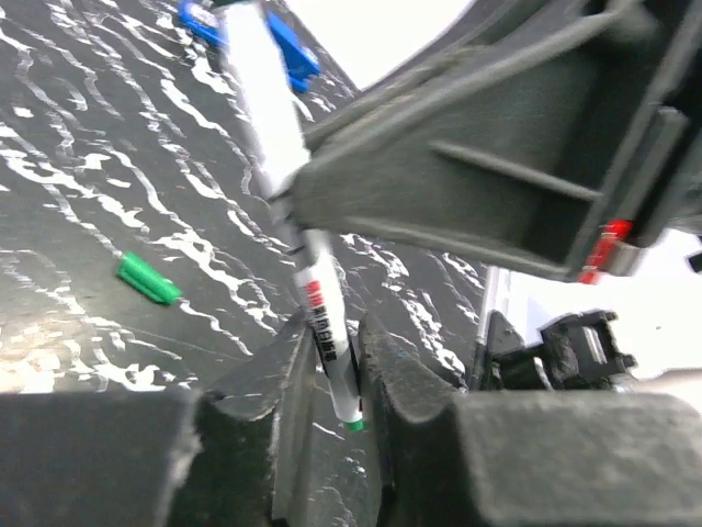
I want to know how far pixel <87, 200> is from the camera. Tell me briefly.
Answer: In camera coordinates, pixel <87, 200> has a depth of 27.4 cm.
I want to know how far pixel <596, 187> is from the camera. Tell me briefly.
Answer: In camera coordinates, pixel <596, 187> has a depth of 10.9 cm.
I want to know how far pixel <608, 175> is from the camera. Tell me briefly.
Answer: In camera coordinates, pixel <608, 175> has a depth of 10.8 cm.
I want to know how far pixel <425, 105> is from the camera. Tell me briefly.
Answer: In camera coordinates, pixel <425, 105> has a depth of 9.1 cm.
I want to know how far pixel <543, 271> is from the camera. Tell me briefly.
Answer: In camera coordinates, pixel <543, 271> has a depth of 11.3 cm.
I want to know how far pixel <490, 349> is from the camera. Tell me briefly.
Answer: In camera coordinates, pixel <490, 349> has a depth of 53.3 cm.
